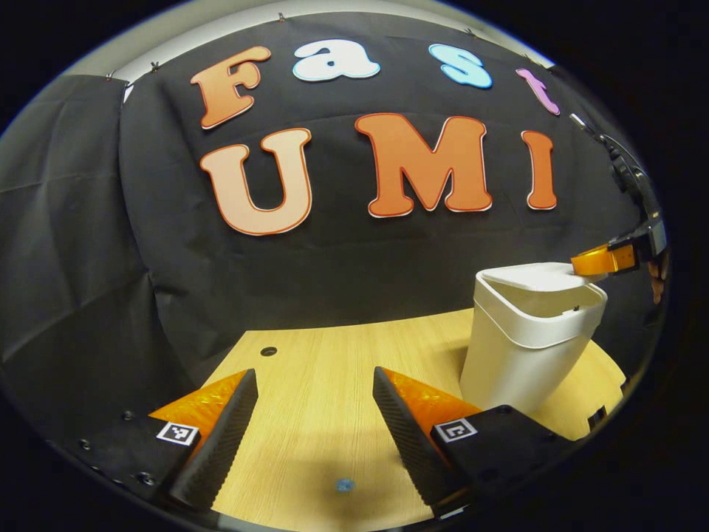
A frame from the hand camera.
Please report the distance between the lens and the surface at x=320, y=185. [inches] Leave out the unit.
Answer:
21.0
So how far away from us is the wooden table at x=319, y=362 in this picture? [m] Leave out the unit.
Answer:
0.523
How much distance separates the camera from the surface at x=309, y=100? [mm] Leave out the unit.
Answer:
458
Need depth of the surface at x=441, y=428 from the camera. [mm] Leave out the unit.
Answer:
71
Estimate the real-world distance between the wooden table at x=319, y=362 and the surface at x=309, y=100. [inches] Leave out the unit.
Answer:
29.4
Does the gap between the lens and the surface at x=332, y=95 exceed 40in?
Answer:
no
